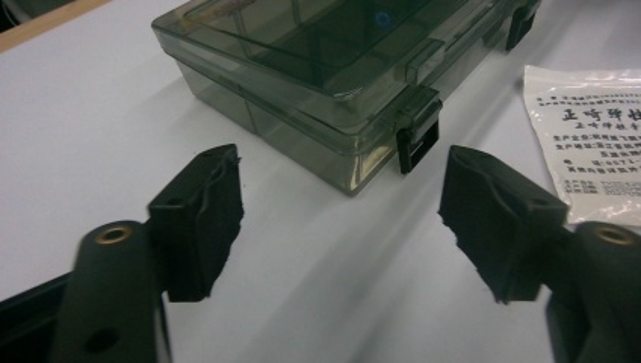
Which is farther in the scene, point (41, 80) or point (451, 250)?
point (41, 80)

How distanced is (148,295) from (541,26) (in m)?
0.277

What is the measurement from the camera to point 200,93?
0.194 metres

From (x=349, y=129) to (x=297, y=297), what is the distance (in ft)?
0.220

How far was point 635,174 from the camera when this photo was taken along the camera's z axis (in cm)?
14.7

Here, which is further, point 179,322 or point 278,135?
point 278,135

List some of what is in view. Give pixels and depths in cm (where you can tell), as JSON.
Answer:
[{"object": "packet", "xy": [590, 142], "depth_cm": 15.9}, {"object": "box", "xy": [325, 68]}]

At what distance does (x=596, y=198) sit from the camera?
0.141 m

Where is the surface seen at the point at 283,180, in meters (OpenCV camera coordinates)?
(-0.018, -0.001, 0.162)

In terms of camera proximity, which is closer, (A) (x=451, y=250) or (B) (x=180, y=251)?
(B) (x=180, y=251)

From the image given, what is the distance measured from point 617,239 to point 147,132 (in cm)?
20.9

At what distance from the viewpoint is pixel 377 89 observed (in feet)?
0.377

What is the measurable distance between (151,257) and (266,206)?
0.088 metres

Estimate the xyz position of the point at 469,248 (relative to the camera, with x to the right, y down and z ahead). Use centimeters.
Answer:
(4.1, 1.8, 9.0)

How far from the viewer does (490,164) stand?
88 mm

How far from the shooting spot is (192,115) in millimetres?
197

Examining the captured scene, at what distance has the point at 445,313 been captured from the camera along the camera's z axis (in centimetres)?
11.8

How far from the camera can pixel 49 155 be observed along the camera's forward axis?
18.7cm
